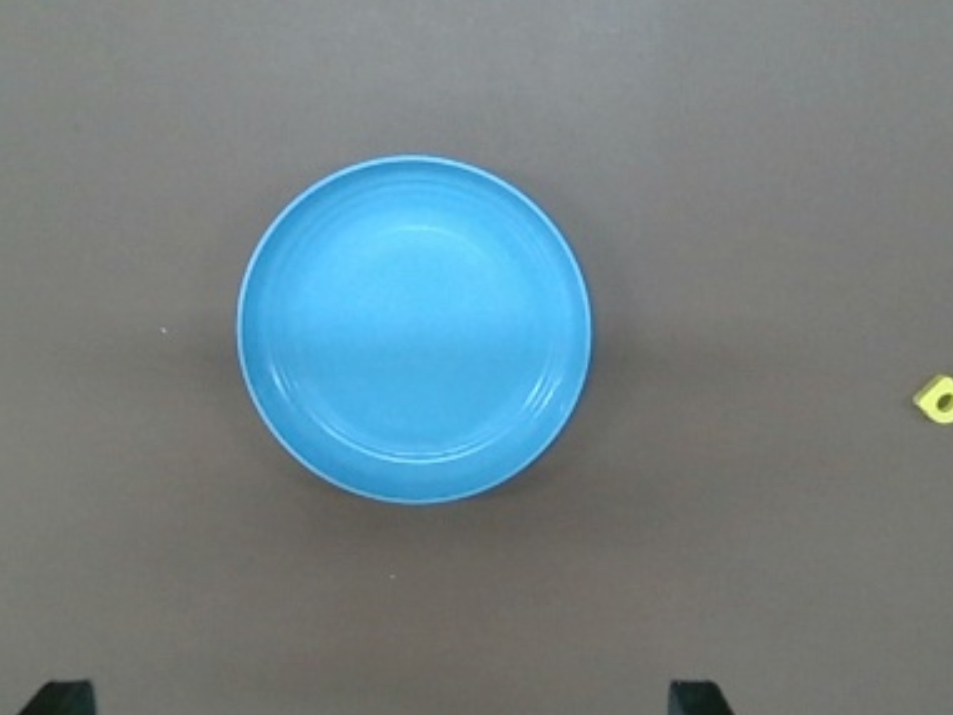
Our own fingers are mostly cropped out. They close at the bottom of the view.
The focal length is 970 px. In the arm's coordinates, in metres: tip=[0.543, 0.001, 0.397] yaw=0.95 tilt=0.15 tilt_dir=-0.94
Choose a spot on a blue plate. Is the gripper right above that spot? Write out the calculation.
Blue plate: pixel (413, 306)
Going straight down, the gripper lands at: (459, 288)
Gap right in the image ≈ -0.026 m
Gap up in the image ≈ -0.010 m
Image right, in the arm's axes = (cos(yaw), sin(yaw)) = (cos(0.95), sin(0.95)) = (0.582, 0.813)
Image up, in the arm's axes = (-sin(yaw), cos(yaw)) = (-0.813, 0.582)
Move = gap right × image right + gap up × image up = -0.026 × (0.582, 0.813) + (-0.010) × (-0.813, 0.582) = (-0.007, -0.027) m
Goal = tip + move = (0.543, 0.001) + (-0.007, -0.027) = (0.536, -0.026) m
Length of the move = √((-0.007)² + (-0.027)²) = 0.028 m
Lined up (within 0.02 m)? 0.028 ≥ 0.02, so no
